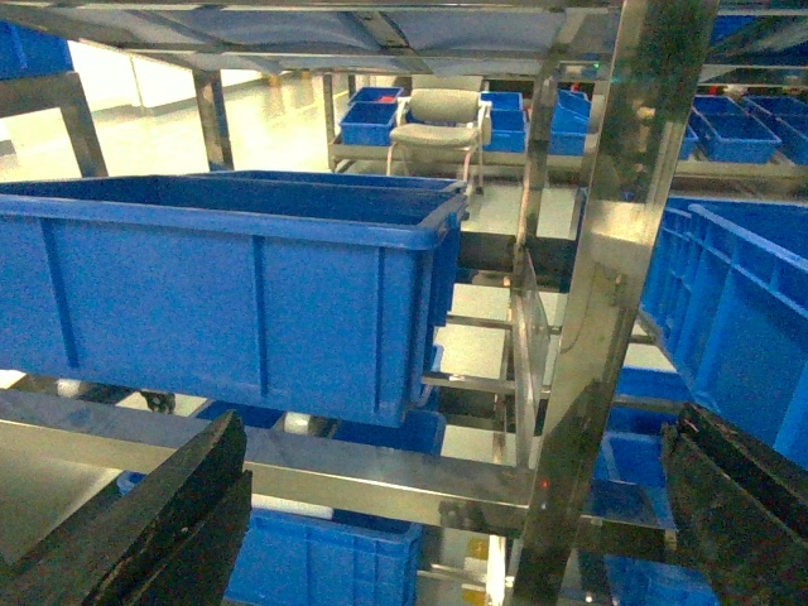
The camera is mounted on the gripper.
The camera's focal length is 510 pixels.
> If we only count the gripper's forward direction, how far is the blue box at <259, 293> from the fingertips?
28.8 centimetres
> Exercise: find the lateral displacement from the fingertips to the blue box at <259, 293>.
left by 13.4 centimetres
